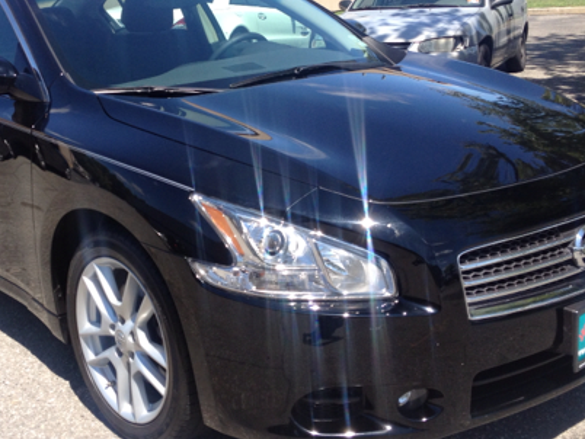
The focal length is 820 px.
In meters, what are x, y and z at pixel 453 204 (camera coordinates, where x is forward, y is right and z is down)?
(2.42, 0.47, -0.05)

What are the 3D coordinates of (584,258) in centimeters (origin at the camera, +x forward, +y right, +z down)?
(259, 90, 12)

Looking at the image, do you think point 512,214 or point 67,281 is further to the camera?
point 67,281

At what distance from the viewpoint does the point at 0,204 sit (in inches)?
128

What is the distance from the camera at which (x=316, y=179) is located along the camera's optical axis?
243 centimetres

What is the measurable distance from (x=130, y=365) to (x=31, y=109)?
1.05 meters

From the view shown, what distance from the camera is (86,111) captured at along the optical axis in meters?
2.89

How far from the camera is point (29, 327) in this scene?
387 centimetres

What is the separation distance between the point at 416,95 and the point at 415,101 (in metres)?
0.09

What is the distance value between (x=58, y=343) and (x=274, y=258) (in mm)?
1775

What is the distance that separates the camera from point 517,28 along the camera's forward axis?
424 inches

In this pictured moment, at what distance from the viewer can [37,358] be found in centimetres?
357

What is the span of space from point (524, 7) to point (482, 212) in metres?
10.1

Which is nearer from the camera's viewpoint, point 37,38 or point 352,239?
point 352,239

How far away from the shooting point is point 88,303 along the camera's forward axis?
9.62 feet

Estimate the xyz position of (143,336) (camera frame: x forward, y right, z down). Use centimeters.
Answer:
(270, -49, 39)

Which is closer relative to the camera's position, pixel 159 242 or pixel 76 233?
pixel 159 242

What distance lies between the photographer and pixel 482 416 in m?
2.47

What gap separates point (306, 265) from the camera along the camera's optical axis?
2.30 metres

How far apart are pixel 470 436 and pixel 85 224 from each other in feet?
5.02

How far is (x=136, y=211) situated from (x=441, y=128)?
1099 mm
